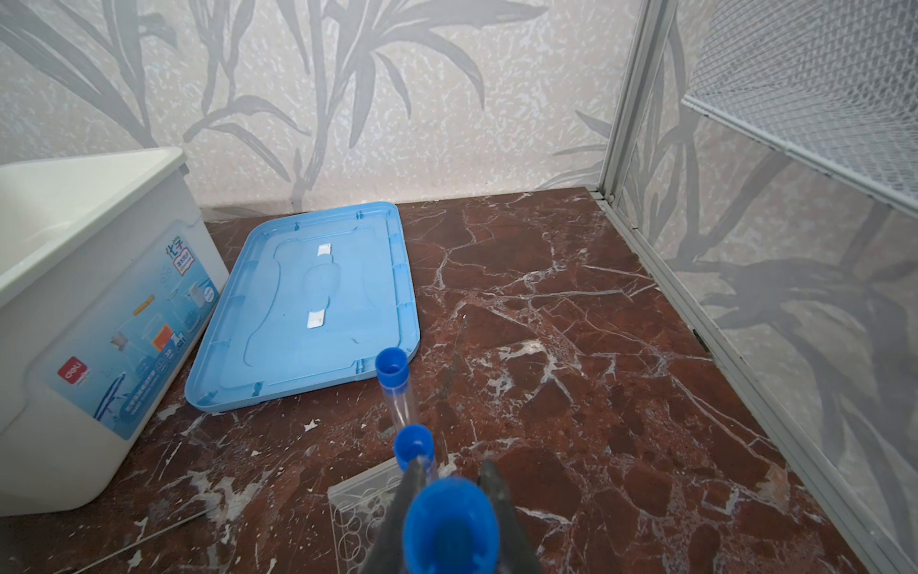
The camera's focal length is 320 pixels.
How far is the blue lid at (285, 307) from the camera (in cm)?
39.2
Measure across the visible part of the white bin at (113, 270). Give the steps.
Actual span: about 32.2 cm
Edge pixels: (114, 154), (114, 473)
Span in the image = 473 - 154 = 319 px
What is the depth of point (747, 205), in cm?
36.5
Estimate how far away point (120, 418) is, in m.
0.290
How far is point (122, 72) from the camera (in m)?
0.494
